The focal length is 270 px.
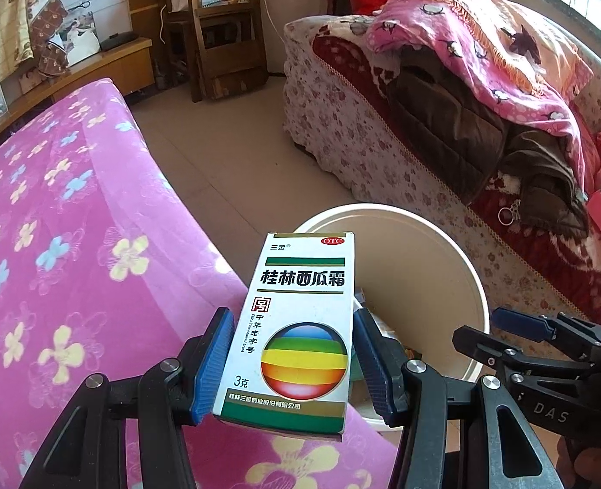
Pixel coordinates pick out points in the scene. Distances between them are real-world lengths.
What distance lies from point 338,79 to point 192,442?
0.727 meters

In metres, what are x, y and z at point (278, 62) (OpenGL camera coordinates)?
(-0.117, 1.032, -1.270)

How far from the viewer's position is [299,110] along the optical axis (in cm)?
80.6

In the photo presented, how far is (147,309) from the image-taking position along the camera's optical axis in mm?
152

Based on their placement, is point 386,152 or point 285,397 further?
point 386,152

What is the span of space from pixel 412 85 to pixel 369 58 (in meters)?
0.150

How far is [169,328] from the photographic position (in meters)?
0.147

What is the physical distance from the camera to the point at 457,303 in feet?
1.018

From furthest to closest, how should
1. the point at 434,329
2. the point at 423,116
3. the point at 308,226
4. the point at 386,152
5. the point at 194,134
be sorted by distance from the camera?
the point at 194,134 > the point at 386,152 > the point at 423,116 > the point at 434,329 > the point at 308,226

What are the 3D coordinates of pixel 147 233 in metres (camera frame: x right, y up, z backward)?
(-0.119, 0.009, -0.186)

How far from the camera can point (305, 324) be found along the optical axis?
0.107m

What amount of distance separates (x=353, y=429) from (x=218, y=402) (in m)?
0.085

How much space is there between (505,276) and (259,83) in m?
1.388

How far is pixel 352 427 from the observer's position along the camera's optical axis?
0.125 m

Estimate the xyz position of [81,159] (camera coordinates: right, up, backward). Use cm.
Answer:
(-27.3, 10.9, -24.0)

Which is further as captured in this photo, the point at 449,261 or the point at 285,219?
the point at 285,219

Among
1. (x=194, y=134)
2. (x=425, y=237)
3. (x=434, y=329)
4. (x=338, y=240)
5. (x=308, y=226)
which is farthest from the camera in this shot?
(x=194, y=134)

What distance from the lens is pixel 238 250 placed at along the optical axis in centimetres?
70.2

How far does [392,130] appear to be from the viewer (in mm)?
520

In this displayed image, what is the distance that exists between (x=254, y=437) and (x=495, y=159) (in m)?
0.539

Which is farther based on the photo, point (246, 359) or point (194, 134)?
point (194, 134)

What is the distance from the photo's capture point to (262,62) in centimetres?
115.6

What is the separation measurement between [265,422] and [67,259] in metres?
0.210
